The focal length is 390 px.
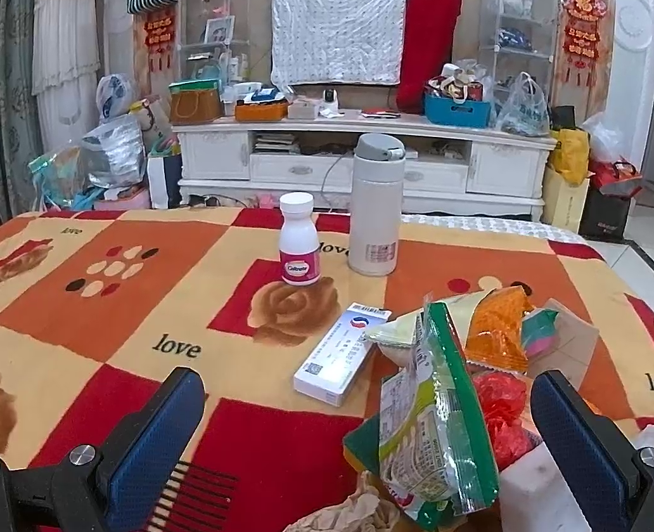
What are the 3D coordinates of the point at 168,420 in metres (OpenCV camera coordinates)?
(-0.041, 0.038, 0.088)

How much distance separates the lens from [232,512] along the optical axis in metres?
0.225

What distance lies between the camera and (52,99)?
1.754m

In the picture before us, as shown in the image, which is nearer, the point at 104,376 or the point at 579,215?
the point at 104,376

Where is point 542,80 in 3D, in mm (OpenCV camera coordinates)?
(1066, -951, 1592)

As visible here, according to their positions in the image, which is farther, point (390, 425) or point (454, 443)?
point (390, 425)

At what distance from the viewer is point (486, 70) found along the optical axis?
1.663 metres

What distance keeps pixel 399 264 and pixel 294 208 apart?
17.0 centimetres

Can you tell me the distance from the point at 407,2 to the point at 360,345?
203.5 cm

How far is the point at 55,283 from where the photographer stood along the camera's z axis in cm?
47.7

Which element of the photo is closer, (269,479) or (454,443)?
(454,443)

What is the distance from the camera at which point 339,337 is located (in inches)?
14.37

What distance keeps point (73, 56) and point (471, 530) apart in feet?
8.772

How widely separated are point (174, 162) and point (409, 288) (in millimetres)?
1877

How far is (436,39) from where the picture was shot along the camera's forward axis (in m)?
1.761

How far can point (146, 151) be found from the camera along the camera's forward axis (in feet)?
6.701

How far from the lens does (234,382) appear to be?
0.340 meters

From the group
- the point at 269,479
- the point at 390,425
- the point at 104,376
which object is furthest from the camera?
the point at 104,376

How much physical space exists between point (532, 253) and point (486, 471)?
49.5 cm

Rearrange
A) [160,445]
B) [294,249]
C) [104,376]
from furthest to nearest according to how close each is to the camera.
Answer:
[294,249] > [104,376] > [160,445]

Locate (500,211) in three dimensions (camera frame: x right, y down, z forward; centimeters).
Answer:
(87.3, -28.0, 183.0)

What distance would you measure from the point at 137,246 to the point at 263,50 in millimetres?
1874

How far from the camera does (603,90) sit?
165.9 cm
